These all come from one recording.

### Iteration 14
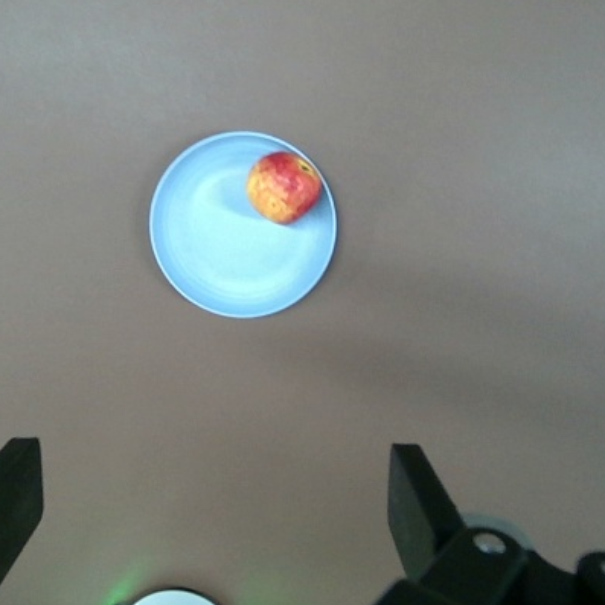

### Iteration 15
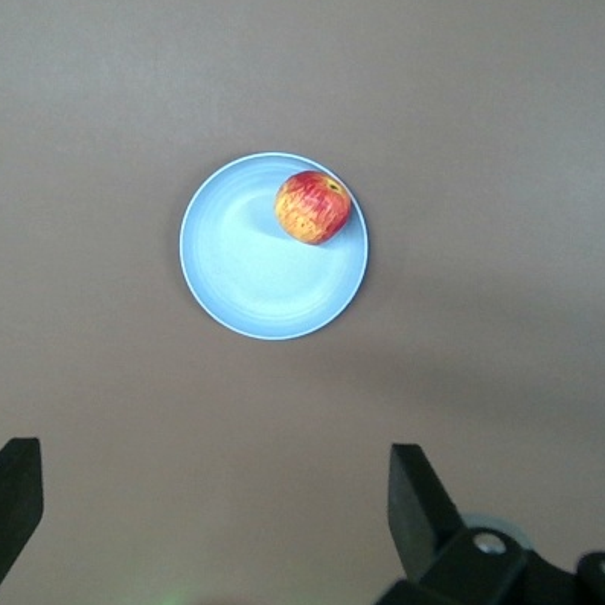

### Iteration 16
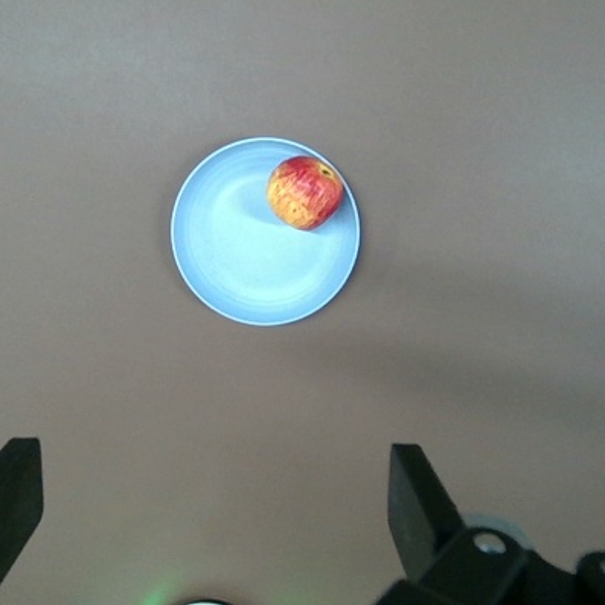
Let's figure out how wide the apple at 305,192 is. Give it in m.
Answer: 0.070 meters
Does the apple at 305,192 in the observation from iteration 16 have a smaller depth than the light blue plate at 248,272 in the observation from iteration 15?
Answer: yes
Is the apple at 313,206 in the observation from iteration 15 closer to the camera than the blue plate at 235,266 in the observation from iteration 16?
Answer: yes
